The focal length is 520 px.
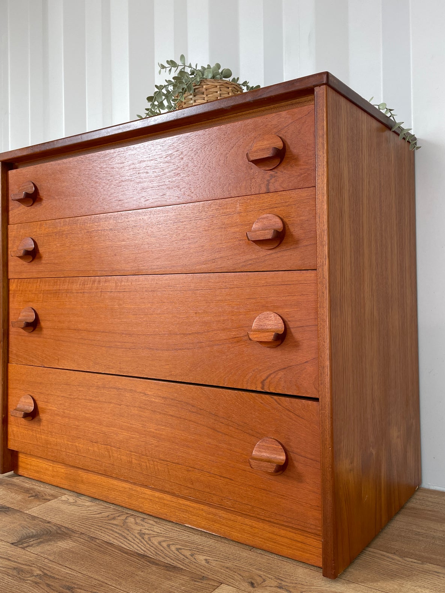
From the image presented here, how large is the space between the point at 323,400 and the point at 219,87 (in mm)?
705

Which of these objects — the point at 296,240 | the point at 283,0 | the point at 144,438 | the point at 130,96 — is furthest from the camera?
the point at 130,96

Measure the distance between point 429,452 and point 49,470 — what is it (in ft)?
2.97

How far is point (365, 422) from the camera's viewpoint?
95 cm

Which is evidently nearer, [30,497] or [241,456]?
[241,456]

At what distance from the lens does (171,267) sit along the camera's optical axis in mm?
1023

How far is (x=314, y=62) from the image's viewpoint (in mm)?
1356

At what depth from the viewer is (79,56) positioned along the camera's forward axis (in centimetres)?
187

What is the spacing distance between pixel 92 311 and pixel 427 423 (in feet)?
2.69

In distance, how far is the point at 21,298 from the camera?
130 cm

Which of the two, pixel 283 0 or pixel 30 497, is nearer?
pixel 30 497

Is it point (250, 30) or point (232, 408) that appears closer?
point (232, 408)

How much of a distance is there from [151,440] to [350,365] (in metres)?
0.43

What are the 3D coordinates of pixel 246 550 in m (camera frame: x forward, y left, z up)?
(0.93, -0.04, -0.45)

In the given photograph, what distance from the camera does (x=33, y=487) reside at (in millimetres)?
1247

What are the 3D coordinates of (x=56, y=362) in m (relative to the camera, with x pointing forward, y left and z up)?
(1.23, 0.40, -0.16)

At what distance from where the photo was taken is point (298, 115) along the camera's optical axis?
0.86 meters

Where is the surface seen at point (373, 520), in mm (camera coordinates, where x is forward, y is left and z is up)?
(974, -276, -411)

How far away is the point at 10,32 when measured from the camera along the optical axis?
2055 mm

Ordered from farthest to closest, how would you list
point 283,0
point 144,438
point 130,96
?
point 130,96
point 283,0
point 144,438

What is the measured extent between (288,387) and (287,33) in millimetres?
1017

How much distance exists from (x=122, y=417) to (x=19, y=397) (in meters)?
0.37

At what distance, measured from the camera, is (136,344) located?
108 centimetres
